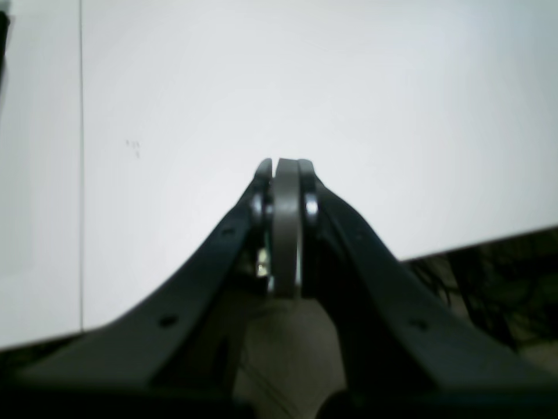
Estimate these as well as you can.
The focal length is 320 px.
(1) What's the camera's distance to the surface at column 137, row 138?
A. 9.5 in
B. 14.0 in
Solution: A
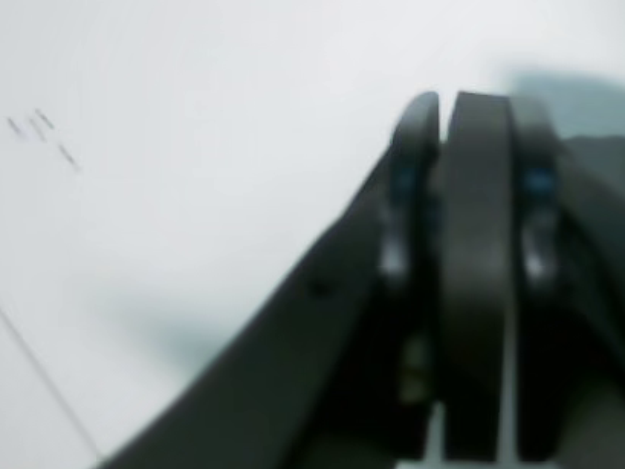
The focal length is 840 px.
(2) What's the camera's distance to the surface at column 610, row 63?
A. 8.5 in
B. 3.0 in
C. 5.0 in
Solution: C
